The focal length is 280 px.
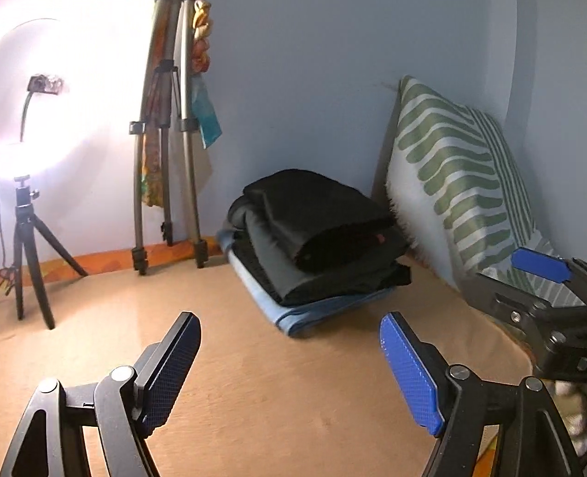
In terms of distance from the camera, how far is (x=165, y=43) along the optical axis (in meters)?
0.312

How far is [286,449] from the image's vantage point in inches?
8.98

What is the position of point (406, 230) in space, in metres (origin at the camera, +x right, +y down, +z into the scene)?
(0.271, -0.018, 0.642)

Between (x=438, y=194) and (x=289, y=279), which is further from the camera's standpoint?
(x=438, y=194)

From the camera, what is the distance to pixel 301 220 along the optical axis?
36.8cm

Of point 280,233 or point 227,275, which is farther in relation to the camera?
point 227,275

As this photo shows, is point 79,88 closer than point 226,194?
Yes

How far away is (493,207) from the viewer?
0.625 m

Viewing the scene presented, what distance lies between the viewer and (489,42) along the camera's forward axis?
73.0 centimetres

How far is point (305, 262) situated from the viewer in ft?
1.154

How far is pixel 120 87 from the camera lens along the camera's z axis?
1.183 feet

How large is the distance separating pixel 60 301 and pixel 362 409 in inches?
18.66

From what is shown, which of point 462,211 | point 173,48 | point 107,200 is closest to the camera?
point 173,48

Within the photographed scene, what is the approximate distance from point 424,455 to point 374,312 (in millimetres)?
248

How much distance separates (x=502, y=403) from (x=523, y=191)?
3.735 ft

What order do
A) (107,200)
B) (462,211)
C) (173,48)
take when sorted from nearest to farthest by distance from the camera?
1. (173,48)
2. (107,200)
3. (462,211)

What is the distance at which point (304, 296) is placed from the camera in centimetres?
37.3

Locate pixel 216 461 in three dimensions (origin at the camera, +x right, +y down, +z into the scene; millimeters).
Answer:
(-74, 217, 205)

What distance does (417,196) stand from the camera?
2.000 ft

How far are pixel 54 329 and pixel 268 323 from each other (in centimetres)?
33.1

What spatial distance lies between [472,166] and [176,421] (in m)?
0.759

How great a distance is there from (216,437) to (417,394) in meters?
0.250

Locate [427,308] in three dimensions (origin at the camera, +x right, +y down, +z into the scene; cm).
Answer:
(24.2, 12.6, 46.0)
